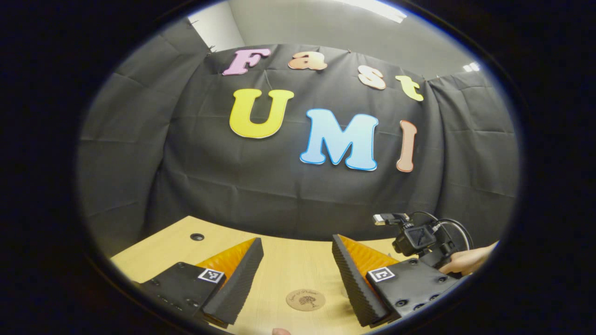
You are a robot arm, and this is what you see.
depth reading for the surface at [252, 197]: 70.8 centimetres
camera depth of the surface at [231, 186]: 70.7 centimetres
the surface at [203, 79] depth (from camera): 72.1 centimetres
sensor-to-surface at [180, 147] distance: 70.8 centimetres
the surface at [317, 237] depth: 70.6 centimetres
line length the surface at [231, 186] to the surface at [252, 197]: 12.7 centimetres
